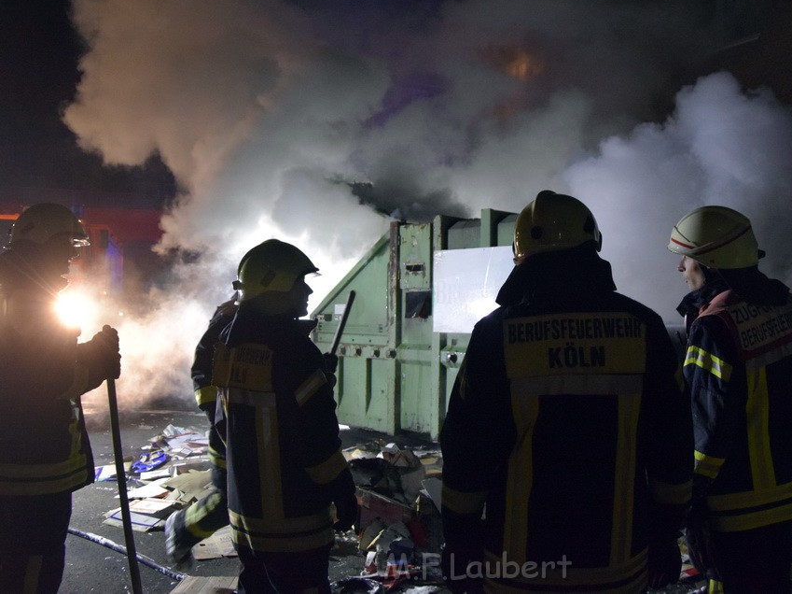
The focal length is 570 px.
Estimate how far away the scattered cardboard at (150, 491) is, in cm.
512.1
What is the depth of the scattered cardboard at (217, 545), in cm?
408.2
